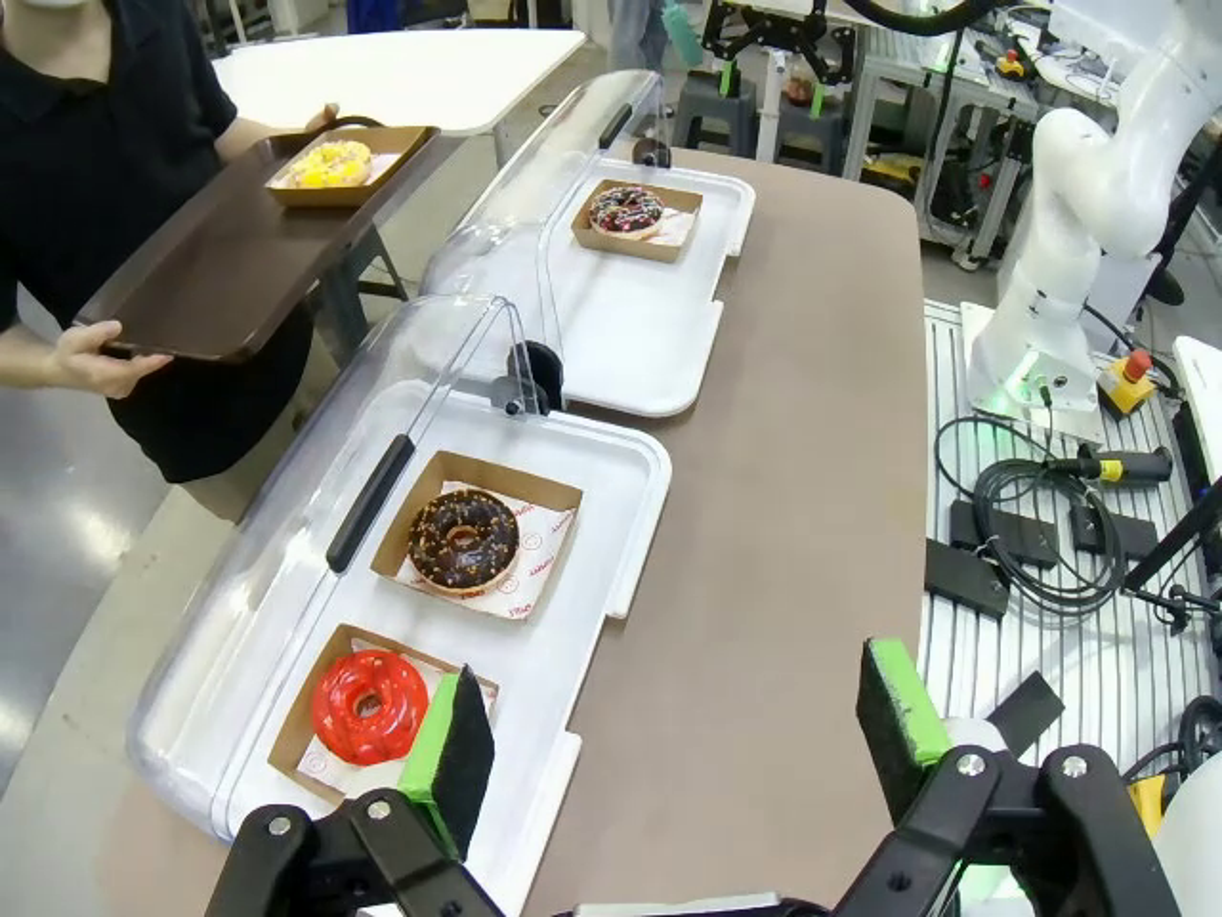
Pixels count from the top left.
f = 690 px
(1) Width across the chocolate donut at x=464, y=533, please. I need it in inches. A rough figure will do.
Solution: 4 inches.
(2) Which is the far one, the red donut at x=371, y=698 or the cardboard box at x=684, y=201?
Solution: The cardboard box.
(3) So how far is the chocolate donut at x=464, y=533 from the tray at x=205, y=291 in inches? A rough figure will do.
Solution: 12 inches.
